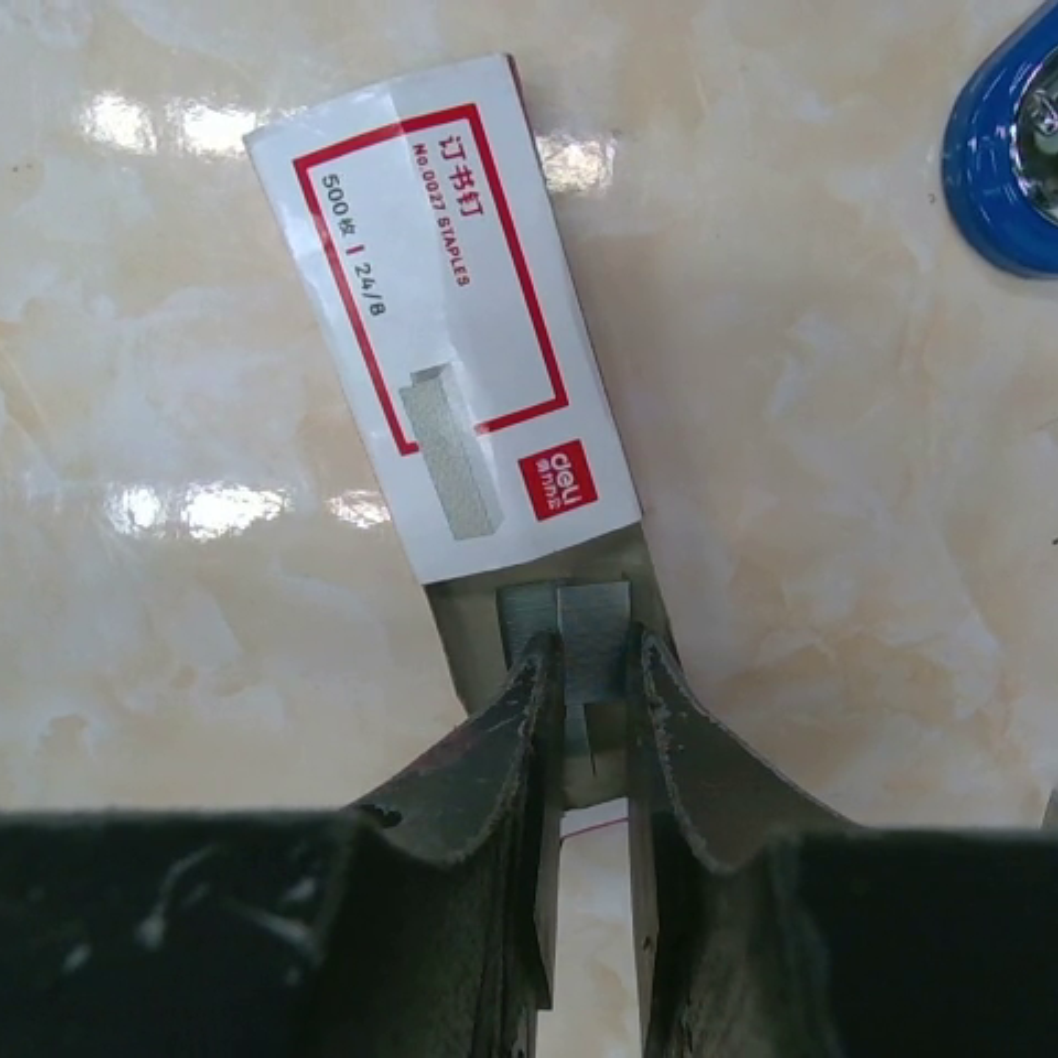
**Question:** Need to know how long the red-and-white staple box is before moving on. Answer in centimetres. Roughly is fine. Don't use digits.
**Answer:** seven centimetres

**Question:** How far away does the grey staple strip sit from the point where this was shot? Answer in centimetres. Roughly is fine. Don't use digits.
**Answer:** fifteen centimetres

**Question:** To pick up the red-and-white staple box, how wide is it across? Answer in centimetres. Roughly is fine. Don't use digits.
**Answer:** three centimetres

